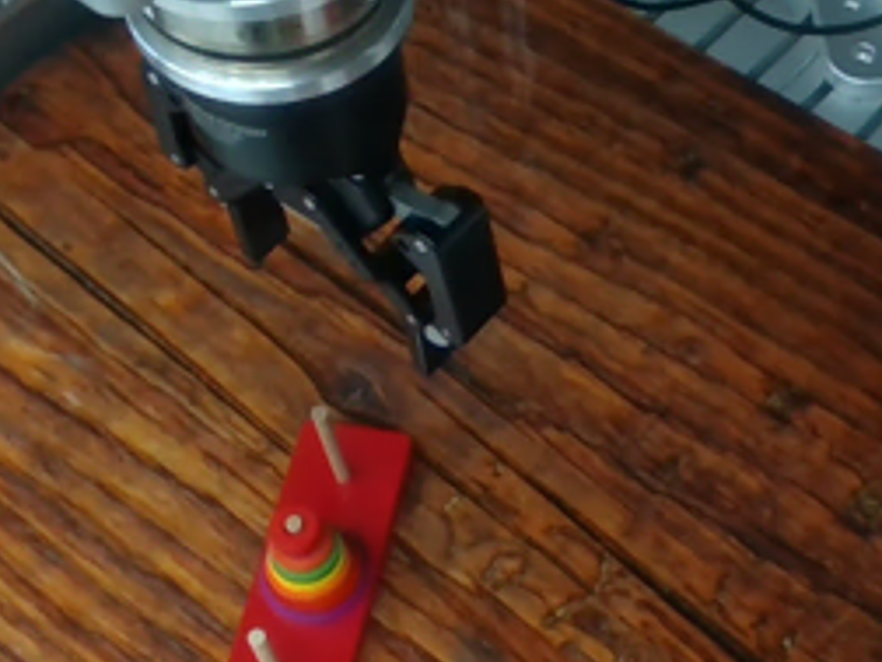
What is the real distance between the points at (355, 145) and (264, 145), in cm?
2.9
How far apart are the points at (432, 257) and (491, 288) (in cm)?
4.0
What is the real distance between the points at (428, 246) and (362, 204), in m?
0.032
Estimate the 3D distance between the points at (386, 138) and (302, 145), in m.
0.032
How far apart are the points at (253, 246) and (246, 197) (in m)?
0.026
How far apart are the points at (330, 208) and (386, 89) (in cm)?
5.6
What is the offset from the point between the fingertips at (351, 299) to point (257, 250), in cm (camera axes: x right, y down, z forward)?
-3.9, -2.0, 0.5
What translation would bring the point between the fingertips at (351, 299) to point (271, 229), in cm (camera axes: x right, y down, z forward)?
-3.4, -2.9, 0.5
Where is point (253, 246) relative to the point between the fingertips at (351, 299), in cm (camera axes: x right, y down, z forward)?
-4.0, -2.1, 0.2
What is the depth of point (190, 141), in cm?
61.1
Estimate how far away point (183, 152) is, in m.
0.615
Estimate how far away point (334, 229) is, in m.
0.565
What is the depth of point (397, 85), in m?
0.533
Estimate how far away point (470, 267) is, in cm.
56.1
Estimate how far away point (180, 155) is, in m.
0.619
